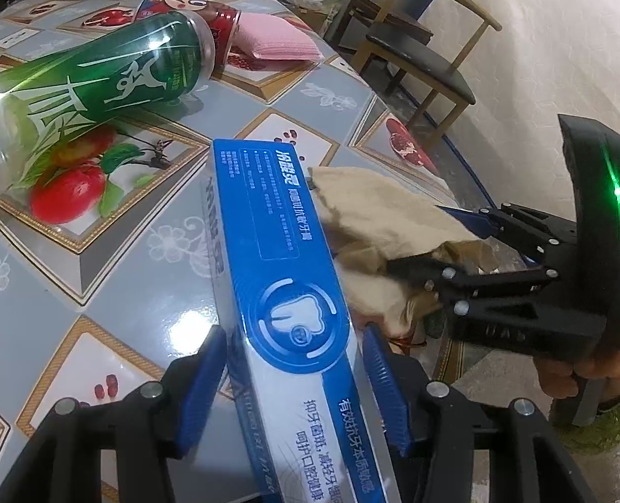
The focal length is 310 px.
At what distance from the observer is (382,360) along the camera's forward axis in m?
0.10

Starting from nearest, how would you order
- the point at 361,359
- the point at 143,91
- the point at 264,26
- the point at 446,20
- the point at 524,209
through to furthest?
the point at 361,359
the point at 143,91
the point at 524,209
the point at 264,26
the point at 446,20

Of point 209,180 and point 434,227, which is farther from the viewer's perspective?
point 434,227

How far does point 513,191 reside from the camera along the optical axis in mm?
1217

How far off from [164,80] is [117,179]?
0.237 feet

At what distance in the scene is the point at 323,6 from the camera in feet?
3.86

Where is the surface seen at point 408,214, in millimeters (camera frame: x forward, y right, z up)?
(192, 64, 24)

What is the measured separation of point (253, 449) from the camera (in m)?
0.10

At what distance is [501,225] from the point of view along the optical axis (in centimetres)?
19.0

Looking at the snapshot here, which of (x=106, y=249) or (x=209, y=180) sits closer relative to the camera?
(x=106, y=249)

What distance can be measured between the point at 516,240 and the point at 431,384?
157 millimetres

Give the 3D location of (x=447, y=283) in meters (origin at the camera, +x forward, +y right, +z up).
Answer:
(0.151, 0.072, -0.017)

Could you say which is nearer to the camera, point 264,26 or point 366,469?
point 366,469

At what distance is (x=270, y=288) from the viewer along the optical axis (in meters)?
0.12

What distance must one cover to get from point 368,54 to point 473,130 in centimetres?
82.6

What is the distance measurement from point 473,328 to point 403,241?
2.70 inches

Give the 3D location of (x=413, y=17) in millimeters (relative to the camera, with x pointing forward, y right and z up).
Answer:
(1356, 627, 1380)

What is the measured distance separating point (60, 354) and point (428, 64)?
1066 millimetres

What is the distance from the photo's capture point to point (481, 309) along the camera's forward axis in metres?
0.12

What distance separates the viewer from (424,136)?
138.3cm

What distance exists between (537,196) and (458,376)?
4.541 feet

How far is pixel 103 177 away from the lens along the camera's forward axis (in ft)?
0.50

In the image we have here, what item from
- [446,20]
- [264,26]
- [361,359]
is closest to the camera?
[361,359]
